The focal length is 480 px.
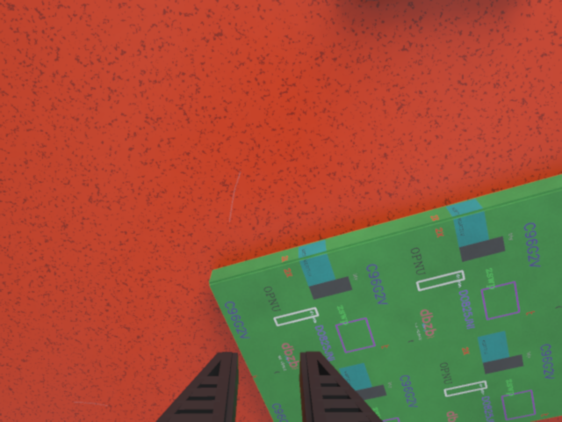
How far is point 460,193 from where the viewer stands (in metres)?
0.214

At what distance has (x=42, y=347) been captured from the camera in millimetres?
261

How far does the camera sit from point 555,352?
0.773ft

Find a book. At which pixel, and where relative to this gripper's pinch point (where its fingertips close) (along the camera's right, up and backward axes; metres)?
(415, 311), offset (0.068, 0.001, -0.077)

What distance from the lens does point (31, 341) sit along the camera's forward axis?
10.20 inches

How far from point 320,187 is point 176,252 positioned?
0.252ft

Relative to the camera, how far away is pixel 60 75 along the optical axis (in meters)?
0.197

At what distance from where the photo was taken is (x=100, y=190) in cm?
21.9

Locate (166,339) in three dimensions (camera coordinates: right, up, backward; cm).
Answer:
(-6.1, -6.8, -25.5)

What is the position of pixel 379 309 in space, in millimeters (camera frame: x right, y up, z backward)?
(47, -46, -228)

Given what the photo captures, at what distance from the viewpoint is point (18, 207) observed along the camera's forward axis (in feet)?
0.735

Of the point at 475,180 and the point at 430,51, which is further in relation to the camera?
the point at 475,180

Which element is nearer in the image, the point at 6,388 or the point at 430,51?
the point at 430,51

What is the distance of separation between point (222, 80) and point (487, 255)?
0.138m

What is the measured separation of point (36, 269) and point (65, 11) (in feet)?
0.408

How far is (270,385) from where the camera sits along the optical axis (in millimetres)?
251

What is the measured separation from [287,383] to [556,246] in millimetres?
144
